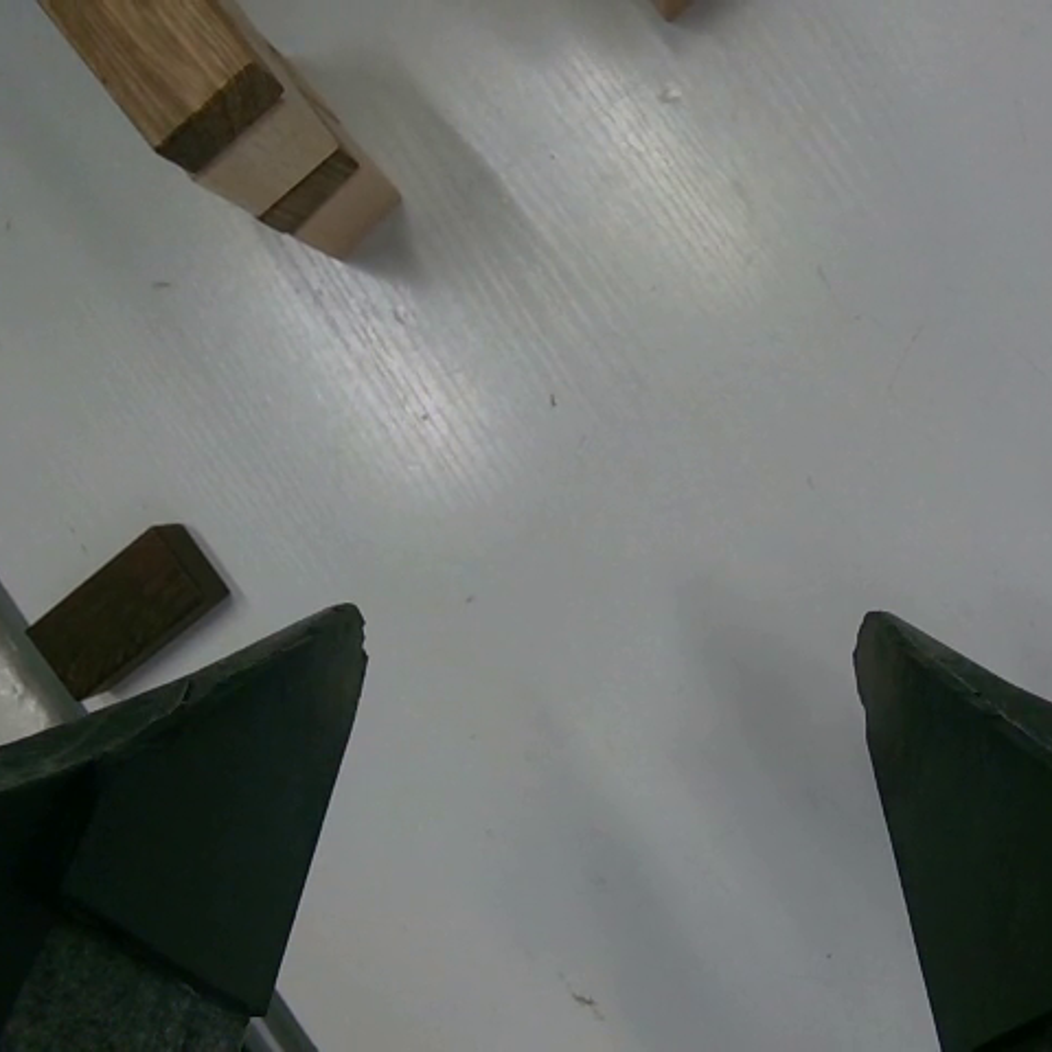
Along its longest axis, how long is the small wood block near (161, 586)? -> Approx. 6.1cm.
